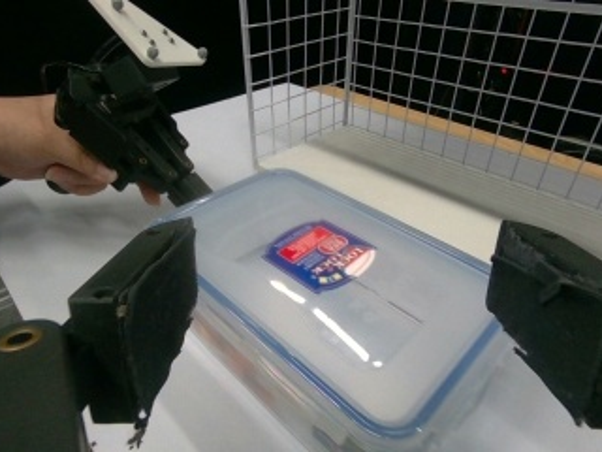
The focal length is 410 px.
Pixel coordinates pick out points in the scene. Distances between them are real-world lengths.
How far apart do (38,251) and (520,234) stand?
1.180 ft

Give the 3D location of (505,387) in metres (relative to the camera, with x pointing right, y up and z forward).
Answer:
(0.119, -0.093, 0.236)

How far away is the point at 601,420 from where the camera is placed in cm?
6.9

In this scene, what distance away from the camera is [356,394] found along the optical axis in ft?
0.528

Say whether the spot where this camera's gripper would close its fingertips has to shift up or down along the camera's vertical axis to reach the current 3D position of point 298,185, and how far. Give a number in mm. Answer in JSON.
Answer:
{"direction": "up", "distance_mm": 35}

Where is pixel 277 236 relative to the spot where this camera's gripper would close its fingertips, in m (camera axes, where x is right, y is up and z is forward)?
(-0.023, 0.000, 0.128)

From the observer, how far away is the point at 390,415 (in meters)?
0.154

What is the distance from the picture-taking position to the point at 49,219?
0.371 metres

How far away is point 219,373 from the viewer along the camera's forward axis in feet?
0.793

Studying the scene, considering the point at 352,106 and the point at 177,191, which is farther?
the point at 352,106

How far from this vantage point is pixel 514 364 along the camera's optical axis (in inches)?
9.78

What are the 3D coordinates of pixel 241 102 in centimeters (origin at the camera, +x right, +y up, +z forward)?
(-9.2, 19.1, 63.2)

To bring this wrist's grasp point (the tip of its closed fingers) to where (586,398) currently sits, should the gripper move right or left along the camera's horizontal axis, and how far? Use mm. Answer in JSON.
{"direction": "right", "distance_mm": 39}

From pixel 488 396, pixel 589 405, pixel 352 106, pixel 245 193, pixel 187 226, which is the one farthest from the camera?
pixel 352 106

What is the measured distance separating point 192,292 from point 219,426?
15.6 cm

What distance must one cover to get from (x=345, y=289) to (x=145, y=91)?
0.194 meters

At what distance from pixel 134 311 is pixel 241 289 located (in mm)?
142

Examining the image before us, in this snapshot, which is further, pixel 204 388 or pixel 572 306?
pixel 204 388

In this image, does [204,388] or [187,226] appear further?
[204,388]

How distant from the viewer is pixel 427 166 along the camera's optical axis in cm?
43.3

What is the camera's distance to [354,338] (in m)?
0.183

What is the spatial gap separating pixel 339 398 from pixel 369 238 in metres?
0.103

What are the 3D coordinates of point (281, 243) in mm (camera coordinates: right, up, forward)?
(-11, -10, 235)

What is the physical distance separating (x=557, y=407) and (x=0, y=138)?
0.404 meters

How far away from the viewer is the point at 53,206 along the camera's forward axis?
0.389 meters

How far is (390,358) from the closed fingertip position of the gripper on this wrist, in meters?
0.084

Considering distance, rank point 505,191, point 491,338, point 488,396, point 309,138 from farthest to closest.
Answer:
point 309,138
point 505,191
point 488,396
point 491,338
